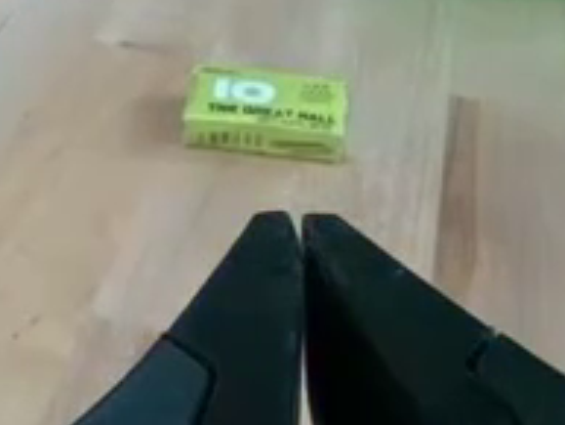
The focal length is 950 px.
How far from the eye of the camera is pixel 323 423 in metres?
0.097

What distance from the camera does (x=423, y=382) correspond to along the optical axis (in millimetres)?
71

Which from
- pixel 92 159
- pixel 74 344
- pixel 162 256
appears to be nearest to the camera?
pixel 74 344

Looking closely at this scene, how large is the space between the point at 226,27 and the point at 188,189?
94 millimetres

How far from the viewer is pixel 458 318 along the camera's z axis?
82mm

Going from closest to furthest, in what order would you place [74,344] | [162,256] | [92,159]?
[74,344] → [162,256] → [92,159]

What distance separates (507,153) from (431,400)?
0.269m

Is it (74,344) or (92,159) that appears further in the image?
(92,159)

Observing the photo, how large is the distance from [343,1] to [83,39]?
10.9 centimetres

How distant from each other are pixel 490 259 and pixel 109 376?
118mm

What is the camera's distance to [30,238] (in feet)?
0.895

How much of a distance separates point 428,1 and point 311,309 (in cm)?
32.3

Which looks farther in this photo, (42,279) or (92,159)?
(92,159)

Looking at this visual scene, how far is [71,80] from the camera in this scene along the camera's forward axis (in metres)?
0.327

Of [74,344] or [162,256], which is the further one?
[162,256]

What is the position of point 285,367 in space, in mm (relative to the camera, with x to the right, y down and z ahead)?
(0, 11, 72)

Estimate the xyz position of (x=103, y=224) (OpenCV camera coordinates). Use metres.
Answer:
(-0.053, 0.003, 0.280)

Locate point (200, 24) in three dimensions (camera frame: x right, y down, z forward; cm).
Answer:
(-3.2, -7.2, 36.2)

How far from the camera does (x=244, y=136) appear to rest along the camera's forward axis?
12.13 inches

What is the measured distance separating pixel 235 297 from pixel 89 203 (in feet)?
0.684

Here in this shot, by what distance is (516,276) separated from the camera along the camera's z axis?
0.285 metres

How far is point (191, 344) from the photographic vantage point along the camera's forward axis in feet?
0.247

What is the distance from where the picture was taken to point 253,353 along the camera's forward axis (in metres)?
0.074
